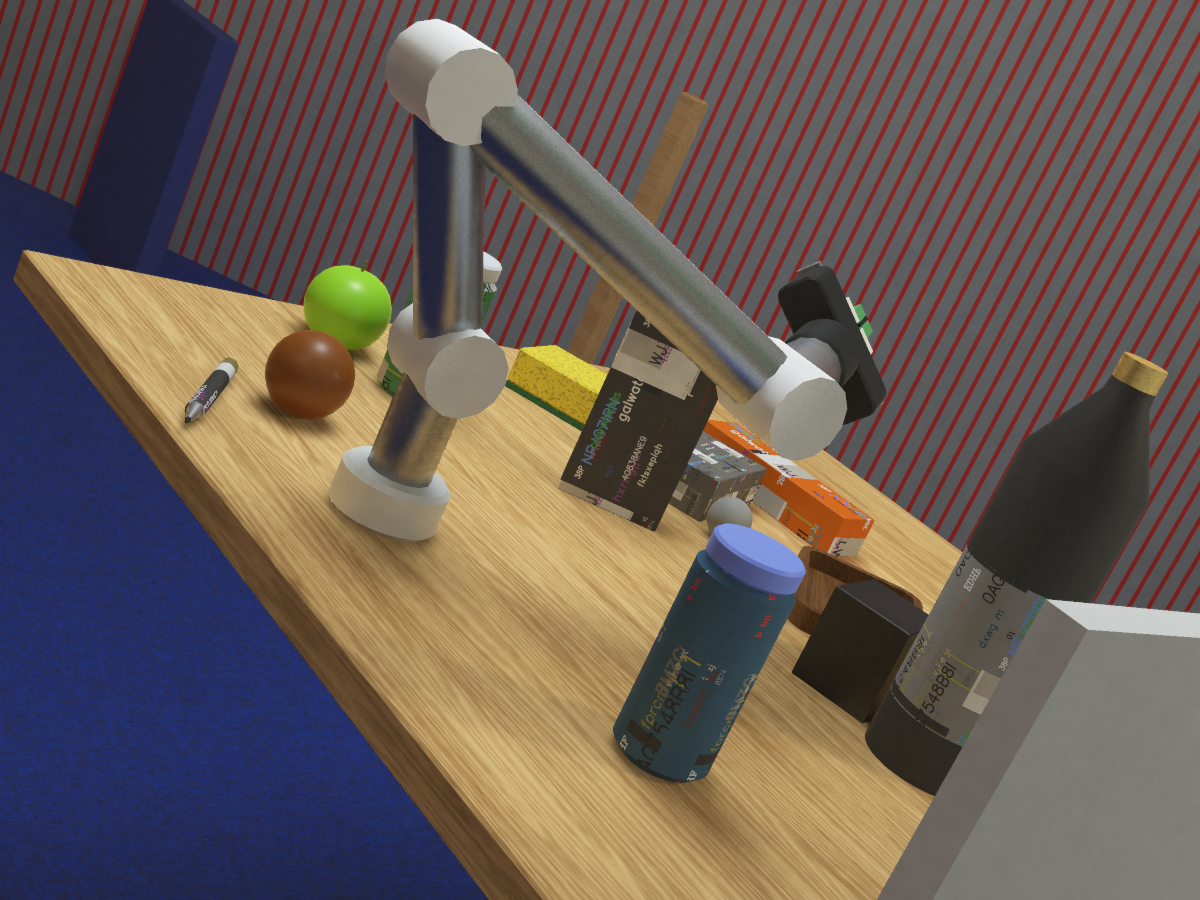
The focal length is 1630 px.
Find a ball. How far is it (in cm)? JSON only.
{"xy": [729, 513], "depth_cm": 136.0}
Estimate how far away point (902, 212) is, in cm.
371.1
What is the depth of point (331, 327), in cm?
139.0
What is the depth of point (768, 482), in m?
1.511
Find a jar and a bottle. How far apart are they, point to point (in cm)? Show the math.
Jar: at (708, 653), depth ≈ 91.2 cm
Bottle: at (1020, 565), depth ≈ 103.8 cm
Difference across the image ≈ 21.0 cm
Depth difference = 103.8 − 91.2 = 12.6 cm
Total distance = √(difference across the image² + depth difference²) = √(21.0² + 12.6²) = 24.5 cm
